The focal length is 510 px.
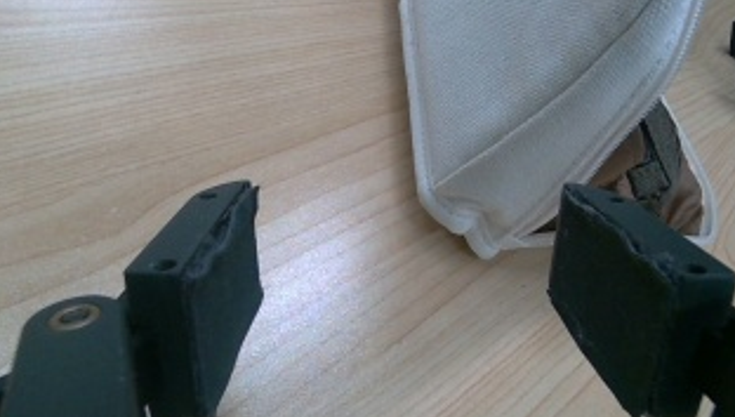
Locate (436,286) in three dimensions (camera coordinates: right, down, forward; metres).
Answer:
(0.023, 0.026, 0.167)

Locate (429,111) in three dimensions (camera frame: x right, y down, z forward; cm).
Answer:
(2.1, -3.3, 17.7)

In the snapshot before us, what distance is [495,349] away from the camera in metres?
0.16

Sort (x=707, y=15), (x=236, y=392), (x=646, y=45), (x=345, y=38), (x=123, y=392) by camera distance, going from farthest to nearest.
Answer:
(x=707, y=15), (x=345, y=38), (x=236, y=392), (x=646, y=45), (x=123, y=392)

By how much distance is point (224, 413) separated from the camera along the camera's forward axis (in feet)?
0.42

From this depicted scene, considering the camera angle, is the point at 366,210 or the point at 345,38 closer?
the point at 366,210

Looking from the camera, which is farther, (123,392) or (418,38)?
(418,38)

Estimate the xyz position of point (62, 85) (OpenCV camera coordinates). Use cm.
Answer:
(-10.0, -4.0, 16.9)

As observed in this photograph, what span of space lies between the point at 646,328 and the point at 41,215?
149 mm

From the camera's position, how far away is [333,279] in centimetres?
15.7

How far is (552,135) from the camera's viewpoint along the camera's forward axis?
0.13 m

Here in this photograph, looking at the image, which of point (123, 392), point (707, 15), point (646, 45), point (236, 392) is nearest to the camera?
point (123, 392)

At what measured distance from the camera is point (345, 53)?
0.731ft

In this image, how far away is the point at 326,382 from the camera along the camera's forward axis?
0.14 m

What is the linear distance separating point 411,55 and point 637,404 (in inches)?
6.25

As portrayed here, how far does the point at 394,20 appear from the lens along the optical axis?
0.815 ft

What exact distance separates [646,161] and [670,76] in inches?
2.49

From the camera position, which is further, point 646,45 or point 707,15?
point 707,15

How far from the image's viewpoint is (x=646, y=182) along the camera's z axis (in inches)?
6.51

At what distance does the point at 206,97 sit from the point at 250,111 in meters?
0.02

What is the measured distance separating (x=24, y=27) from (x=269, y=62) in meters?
0.08

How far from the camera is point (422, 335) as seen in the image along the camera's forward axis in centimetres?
15.5

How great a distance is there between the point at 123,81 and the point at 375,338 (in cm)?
12.2
